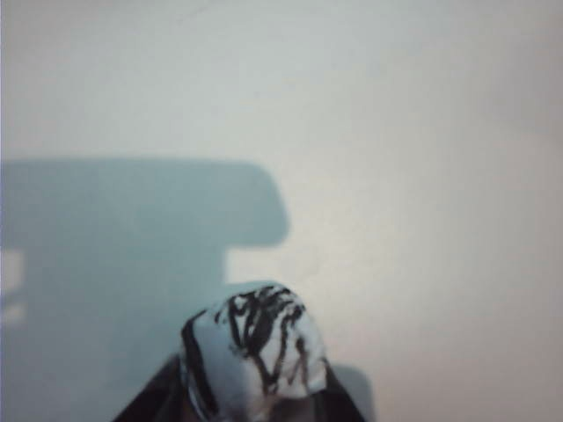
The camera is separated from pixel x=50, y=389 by 11 cm.
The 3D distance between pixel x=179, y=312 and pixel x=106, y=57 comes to 8 cm.
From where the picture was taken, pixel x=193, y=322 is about 10 cm away.
